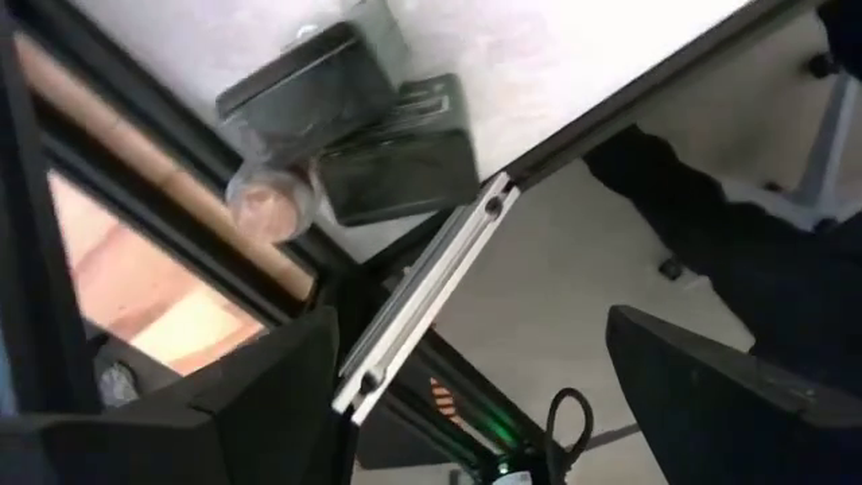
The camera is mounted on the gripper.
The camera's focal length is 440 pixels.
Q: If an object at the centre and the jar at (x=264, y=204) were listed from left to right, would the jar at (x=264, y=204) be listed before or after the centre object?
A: before
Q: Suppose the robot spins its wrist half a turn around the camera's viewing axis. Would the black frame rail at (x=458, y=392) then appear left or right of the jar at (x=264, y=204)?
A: left
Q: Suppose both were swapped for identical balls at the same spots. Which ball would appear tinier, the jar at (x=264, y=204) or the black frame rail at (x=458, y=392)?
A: the black frame rail
